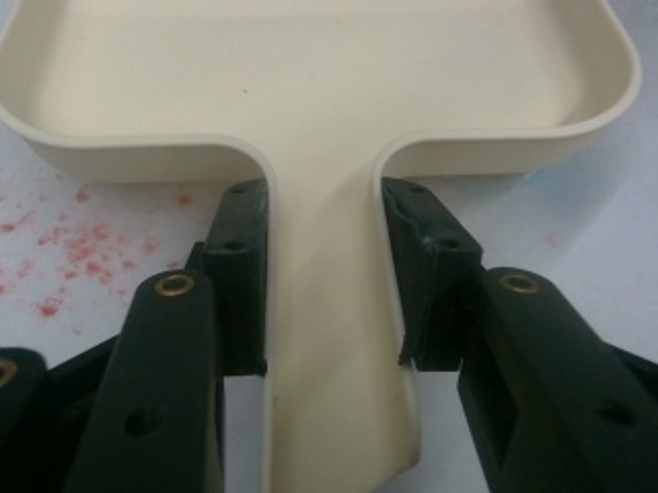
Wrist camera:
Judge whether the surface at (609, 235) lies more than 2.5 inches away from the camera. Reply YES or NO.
YES
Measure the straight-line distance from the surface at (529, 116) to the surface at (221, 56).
Approx. 3.8 inches
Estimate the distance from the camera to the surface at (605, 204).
Approx. 5.6 inches
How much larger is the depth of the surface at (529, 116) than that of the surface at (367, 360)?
Approx. 1.5 inches
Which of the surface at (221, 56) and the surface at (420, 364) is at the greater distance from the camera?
The surface at (221, 56)
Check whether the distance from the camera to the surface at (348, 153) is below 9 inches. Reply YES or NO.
YES
